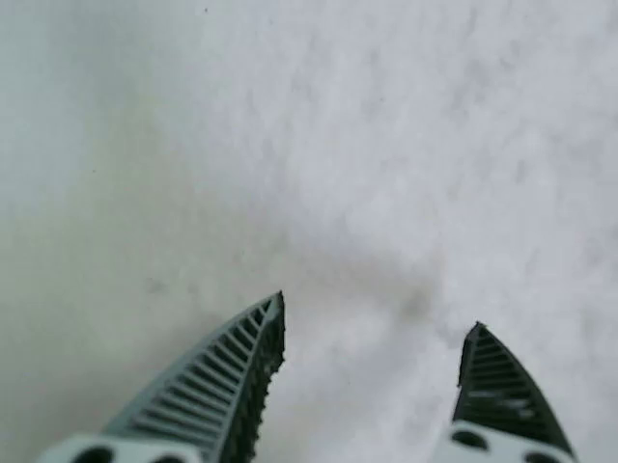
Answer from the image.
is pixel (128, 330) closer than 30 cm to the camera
yes
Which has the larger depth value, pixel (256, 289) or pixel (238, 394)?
pixel (256, 289)
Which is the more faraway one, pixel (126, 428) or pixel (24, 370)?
pixel (24, 370)
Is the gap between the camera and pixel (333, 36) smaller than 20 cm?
yes
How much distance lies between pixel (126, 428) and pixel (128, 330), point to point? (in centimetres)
8.1 cm
